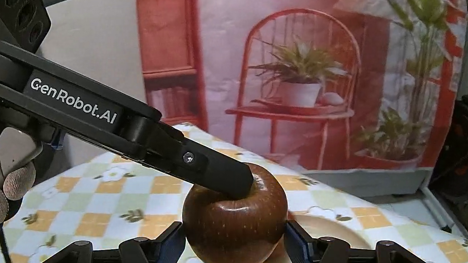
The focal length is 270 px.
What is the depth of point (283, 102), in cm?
90.2
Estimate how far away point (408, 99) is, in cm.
87.6
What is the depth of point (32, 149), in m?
0.113
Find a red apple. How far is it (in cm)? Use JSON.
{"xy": [233, 235], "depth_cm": 11.8}
